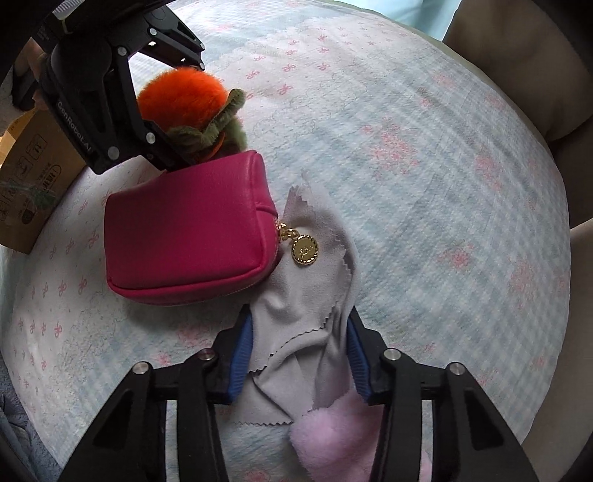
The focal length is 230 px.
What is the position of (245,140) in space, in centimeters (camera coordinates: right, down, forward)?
(-3.6, -7.9, 14.4)

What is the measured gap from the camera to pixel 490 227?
133 mm

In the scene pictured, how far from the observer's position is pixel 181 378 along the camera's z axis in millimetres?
62

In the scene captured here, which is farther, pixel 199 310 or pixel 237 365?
pixel 199 310

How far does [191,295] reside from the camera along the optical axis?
9.7 centimetres

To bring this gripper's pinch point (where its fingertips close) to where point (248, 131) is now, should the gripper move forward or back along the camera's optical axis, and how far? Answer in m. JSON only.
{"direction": "forward", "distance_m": 0.021}

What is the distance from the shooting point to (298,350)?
0.364 feet

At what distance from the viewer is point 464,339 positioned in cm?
11.2

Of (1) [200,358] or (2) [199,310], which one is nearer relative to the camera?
(1) [200,358]

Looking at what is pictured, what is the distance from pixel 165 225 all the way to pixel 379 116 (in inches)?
6.90

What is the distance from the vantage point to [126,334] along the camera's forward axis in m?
0.111

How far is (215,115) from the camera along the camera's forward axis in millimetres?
116

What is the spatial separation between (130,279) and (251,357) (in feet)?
0.245

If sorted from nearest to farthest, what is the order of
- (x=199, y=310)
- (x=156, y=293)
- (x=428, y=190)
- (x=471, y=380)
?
(x=471, y=380) < (x=156, y=293) < (x=199, y=310) < (x=428, y=190)

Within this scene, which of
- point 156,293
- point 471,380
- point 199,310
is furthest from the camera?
point 199,310

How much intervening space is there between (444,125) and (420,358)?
201 millimetres

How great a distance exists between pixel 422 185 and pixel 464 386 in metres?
0.131

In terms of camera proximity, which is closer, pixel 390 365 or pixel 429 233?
pixel 390 365

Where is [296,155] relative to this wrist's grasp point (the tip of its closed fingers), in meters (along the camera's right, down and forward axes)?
(-0.002, -0.101, 0.014)

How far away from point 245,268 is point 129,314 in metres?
0.095

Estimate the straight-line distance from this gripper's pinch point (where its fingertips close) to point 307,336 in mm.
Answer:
20

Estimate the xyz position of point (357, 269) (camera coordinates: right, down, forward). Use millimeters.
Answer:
(31, 9, 116)

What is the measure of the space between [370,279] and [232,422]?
0.378 feet

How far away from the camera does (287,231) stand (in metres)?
0.121

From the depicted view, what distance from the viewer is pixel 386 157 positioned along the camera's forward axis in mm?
144

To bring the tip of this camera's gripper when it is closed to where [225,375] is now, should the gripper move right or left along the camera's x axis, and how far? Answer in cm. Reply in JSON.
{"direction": "left", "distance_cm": 2.6}

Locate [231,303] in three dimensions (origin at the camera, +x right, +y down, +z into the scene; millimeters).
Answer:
(-36, 28, 119)
